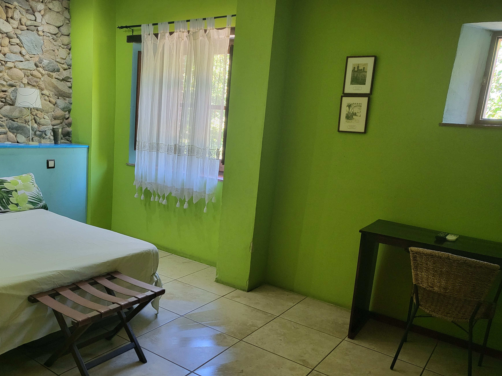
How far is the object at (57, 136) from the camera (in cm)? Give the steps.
Opposite edges: (57, 127), (57, 144)
True size ≈ 18.0 cm
Size in the image = 144 - 127 = 17 px
Focal length ≈ 430 px
Depth = focal length * true size / size in the image = 430 * 18.0 / 17 = 455.3 cm
